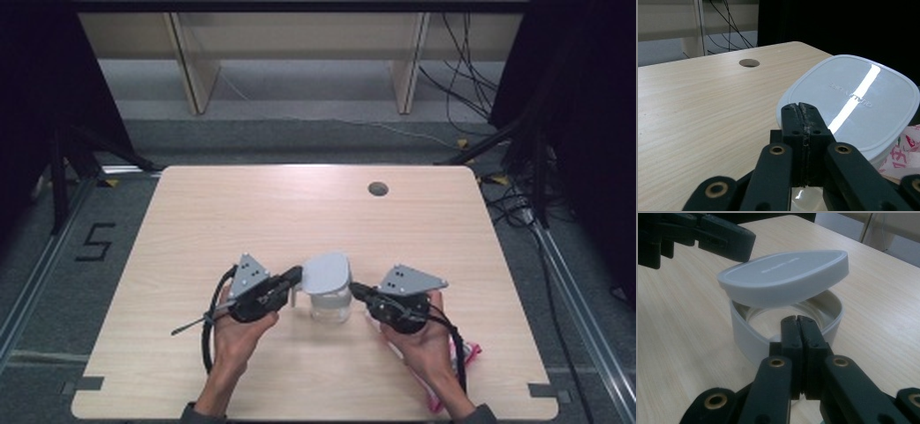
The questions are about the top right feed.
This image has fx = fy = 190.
Is the surface at (640, 176) nearer the camera than the tilted white lid near (851, 103) is? Write 1 for yes and 0 for no. 0
What is the depth value of the surface at (663, 94)? Seen from the camera, the surface at (663, 94) lies at a depth of 12.6 in.
Give me the range from the camera to the surface at (659, 72). The z-distance from the camera to the surface at (659, 72) is 14.8 in.
